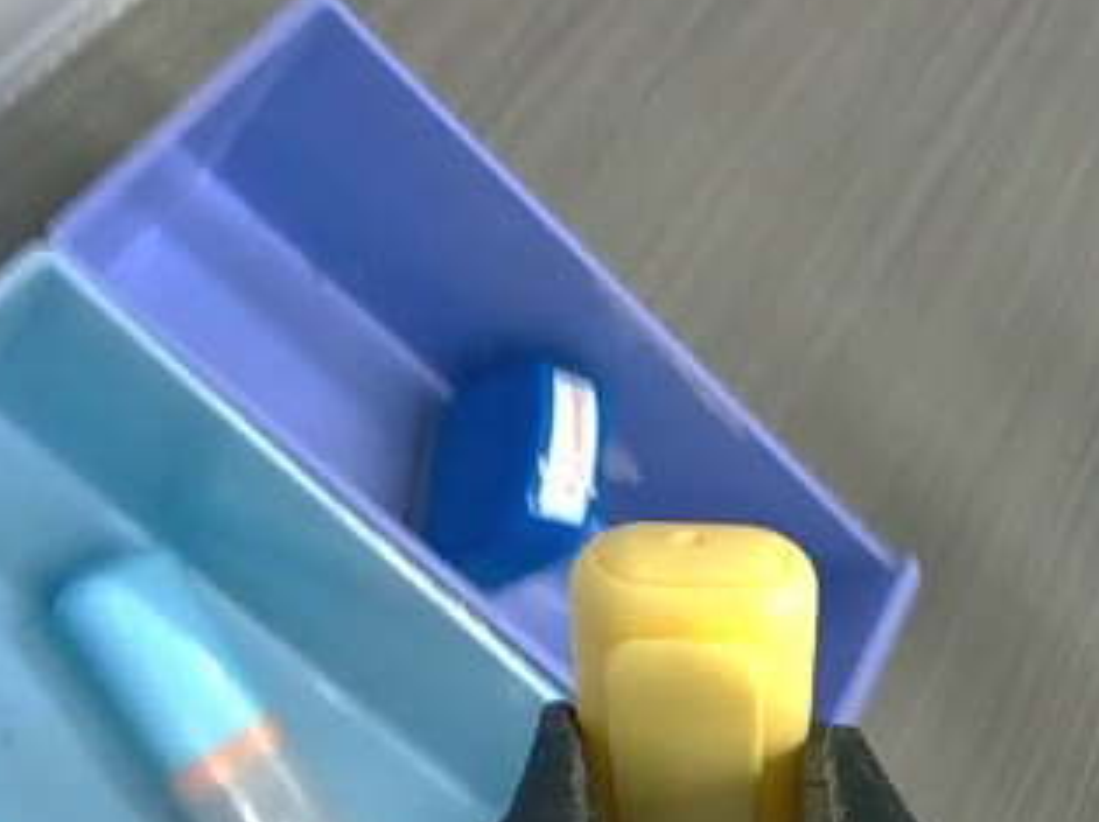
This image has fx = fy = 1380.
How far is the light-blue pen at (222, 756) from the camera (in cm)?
24.7
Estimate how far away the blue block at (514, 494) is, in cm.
28.7
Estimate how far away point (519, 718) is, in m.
0.266
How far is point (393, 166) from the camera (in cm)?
27.0
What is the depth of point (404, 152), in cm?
26.7
